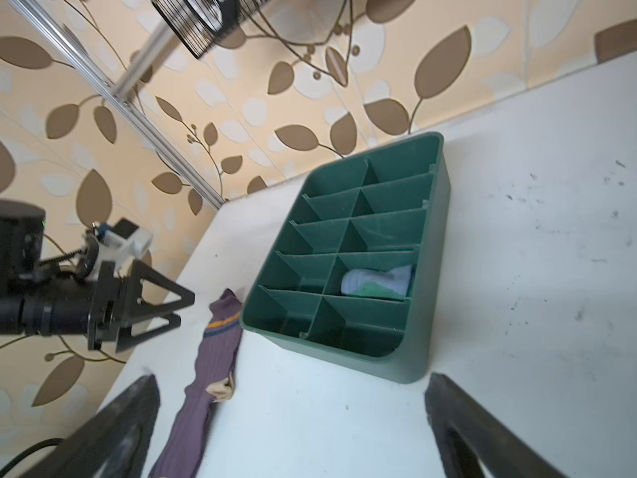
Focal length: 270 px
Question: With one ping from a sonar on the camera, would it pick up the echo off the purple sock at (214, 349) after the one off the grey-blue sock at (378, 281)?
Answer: yes

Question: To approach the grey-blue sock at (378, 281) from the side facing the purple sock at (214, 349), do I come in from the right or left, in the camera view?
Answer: left

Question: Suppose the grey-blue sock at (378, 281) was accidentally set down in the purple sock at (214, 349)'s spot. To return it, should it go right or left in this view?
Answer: right

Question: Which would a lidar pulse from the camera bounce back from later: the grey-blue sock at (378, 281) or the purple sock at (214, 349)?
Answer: the purple sock

